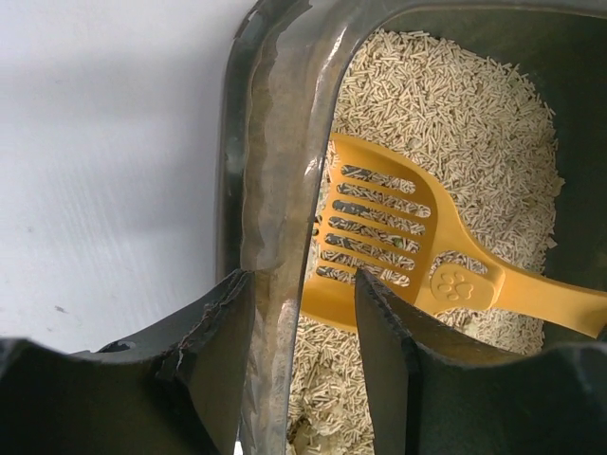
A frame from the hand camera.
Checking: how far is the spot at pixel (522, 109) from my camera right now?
Roughly 10.0 inches from the viewpoint.

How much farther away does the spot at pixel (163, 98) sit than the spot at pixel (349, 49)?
The spot at pixel (163, 98) is farther by 3.3 inches.

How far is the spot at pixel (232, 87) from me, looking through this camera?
Maybe 8.2 inches.

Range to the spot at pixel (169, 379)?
About 2.3 inches.

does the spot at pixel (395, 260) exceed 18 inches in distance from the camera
no

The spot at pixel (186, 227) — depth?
The camera is 8.7 inches from the spot at pixel (186, 227).

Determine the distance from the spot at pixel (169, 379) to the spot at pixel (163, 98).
About 7.2 inches.

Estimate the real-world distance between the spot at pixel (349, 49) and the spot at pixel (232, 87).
My estimate is 4.2 inches.

